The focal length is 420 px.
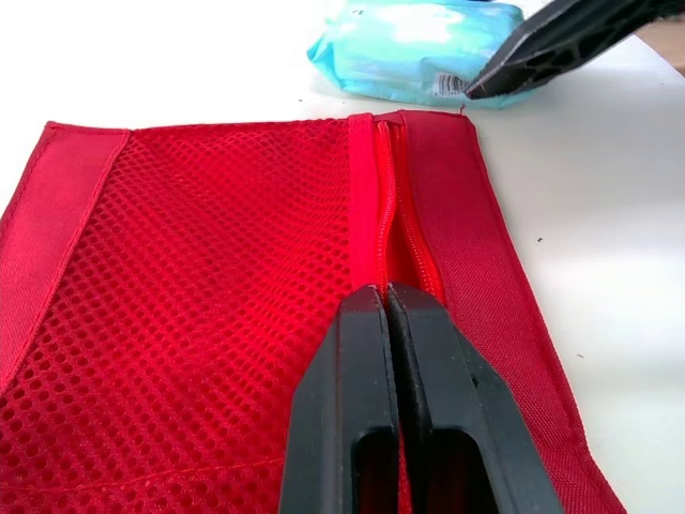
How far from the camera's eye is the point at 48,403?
99 millimetres

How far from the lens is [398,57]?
177mm

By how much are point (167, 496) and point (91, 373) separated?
0.127ft

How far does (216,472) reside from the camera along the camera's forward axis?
0.09 meters

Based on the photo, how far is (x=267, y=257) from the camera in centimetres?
12.5

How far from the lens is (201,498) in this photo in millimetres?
87

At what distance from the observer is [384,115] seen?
0.17 m

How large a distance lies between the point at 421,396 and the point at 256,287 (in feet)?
0.23

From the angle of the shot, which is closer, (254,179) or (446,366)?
(446,366)

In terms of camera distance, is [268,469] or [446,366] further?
[268,469]

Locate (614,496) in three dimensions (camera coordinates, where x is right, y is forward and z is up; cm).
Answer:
(6.1, 9.5, -5.4)

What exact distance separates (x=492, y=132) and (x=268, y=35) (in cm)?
13.9

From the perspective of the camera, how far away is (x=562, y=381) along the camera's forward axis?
0.352 ft

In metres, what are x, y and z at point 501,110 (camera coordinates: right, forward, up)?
(0.064, 0.171, 0.061)

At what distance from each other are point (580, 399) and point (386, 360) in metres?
0.07

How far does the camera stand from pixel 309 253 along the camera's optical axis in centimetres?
12.1

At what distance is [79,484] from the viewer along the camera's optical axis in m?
0.09

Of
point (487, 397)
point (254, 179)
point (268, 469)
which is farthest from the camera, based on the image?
point (254, 179)

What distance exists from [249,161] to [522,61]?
0.11 m

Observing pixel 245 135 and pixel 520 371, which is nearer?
pixel 520 371

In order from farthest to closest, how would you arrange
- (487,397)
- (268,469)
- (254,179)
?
(254,179), (268,469), (487,397)

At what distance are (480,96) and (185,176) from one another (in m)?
0.12

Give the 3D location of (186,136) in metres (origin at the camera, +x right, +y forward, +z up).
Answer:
(-0.062, 0.161, 0.048)
